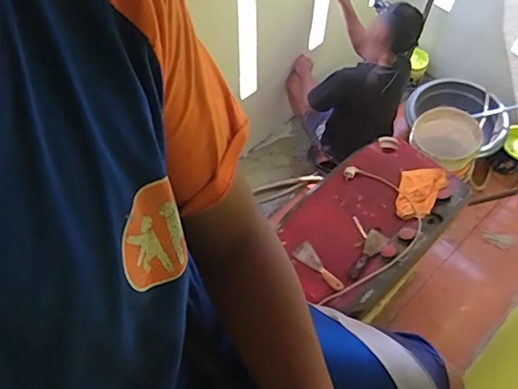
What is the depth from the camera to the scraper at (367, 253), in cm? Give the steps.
Edges: (383, 234), (348, 274)
Actual size across the view ≈ 17.7 cm
Size in the image = √((383 - 348)² + (274 - 234)²) = 53 px
Focal length ≈ 490 px
Depth = focal length · actual size / size in the image = 490 · 17.7 / 53 = 163.6 cm
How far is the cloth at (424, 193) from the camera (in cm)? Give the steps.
Edges: (398, 184), (447, 184)
Actual size across the view ≈ 17.5 cm
Size in the image = 447 - 398 = 49 px
Depth = focal length · actual size / size in the image = 490 · 17.5 / 49 = 175.0 cm
